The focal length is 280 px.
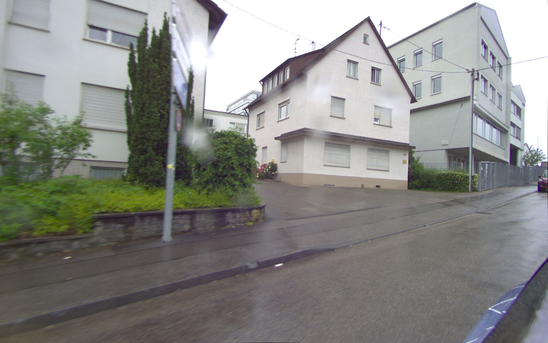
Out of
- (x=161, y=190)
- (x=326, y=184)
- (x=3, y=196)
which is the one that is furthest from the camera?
(x=326, y=184)

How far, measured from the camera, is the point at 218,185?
714 cm

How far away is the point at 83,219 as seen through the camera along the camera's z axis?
4.84m

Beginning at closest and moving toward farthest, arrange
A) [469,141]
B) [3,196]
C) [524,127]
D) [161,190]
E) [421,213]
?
[3,196]
[161,190]
[421,213]
[469,141]
[524,127]

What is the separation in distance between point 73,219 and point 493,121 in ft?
117

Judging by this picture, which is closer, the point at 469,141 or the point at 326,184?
the point at 326,184

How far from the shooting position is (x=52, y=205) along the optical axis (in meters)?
4.85

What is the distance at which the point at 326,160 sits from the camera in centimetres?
1858

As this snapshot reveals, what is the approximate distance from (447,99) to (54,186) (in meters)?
28.5

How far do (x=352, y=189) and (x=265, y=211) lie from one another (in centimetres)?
914

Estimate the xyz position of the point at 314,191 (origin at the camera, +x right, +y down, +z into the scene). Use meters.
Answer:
(2.25, 1.12, 14.46)

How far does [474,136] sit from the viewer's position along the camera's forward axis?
23276 millimetres

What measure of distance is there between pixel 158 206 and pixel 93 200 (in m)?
1.15

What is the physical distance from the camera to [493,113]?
27.2m

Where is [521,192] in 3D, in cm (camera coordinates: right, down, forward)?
(1660, 157, 1873)

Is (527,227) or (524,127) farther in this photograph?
(524,127)

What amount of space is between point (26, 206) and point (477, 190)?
24.1 meters

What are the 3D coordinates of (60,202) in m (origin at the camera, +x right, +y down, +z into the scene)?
(-3.69, 0.58, 4.97)

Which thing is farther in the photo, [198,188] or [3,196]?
[198,188]

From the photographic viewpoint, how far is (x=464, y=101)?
944 inches

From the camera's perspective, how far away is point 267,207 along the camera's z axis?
30.0 ft

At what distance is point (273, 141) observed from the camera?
2195cm

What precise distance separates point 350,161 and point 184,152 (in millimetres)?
13642
